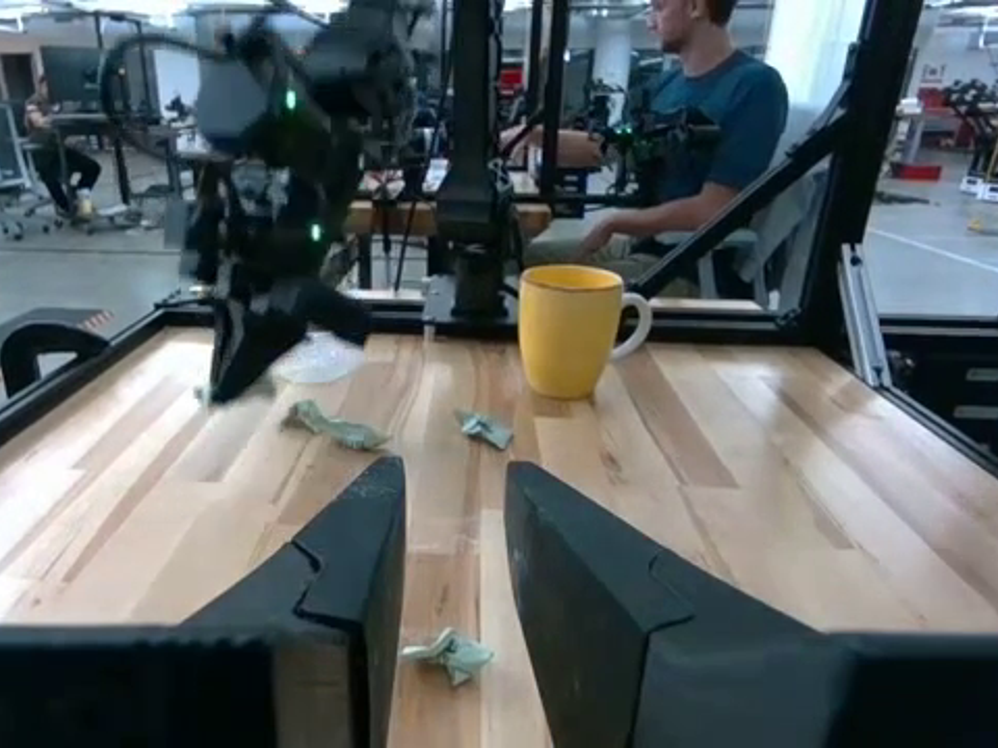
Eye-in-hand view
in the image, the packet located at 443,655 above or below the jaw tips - below
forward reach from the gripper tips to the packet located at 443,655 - 15.6 cm
